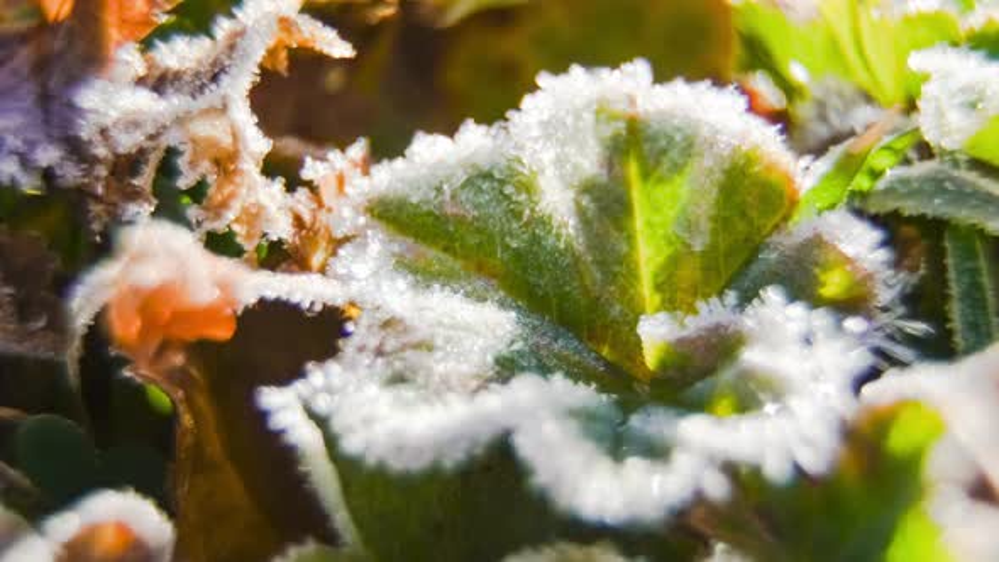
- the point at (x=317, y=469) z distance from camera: 12.6 cm.
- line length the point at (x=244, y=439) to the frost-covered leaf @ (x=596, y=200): 3.1 cm.
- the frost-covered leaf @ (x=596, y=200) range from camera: 13.1 cm.
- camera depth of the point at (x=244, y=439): 13.6 cm.
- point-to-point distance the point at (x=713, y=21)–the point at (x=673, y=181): 3.6 cm.
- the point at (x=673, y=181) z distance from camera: 13.1 cm.
